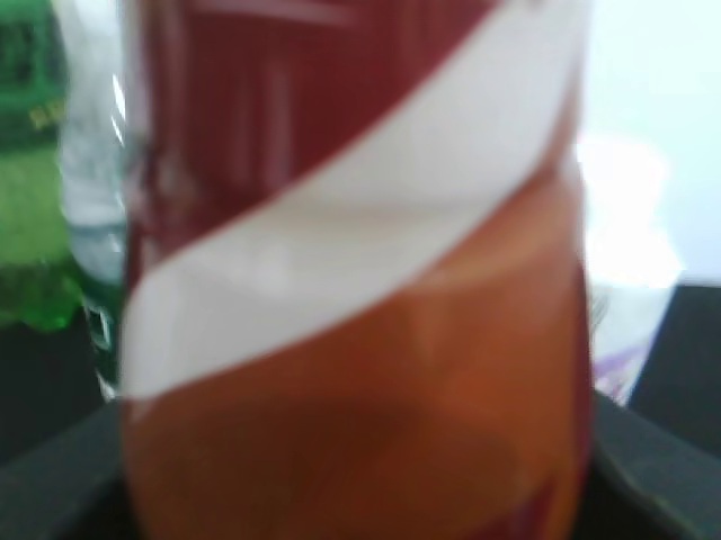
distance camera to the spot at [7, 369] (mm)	175
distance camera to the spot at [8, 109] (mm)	195
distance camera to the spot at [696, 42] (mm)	277
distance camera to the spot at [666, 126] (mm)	292
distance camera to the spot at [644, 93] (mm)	287
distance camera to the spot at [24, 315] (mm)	195
